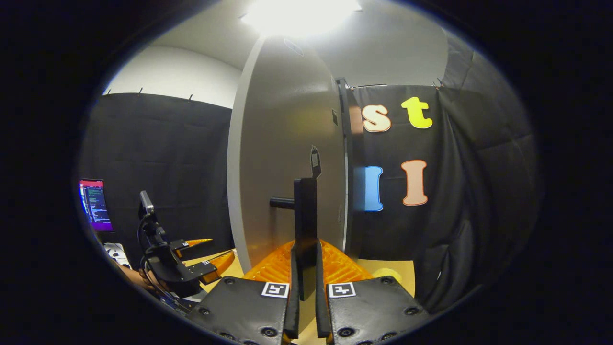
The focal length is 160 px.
What's the distance to the door at (287,158) from the camera position? Measure in m. A rough figure will do. Just the number.
Answer: 0.16
What's the distance to the spot at pixel (321,248) from the camera position? Measure in m. A rough figure will do. Just the number.
Answer: 0.12
What's the distance to the spot at pixel (289,167) from the camera position? Measure in m. A rough figure will do. Just the number.
Answer: 0.16
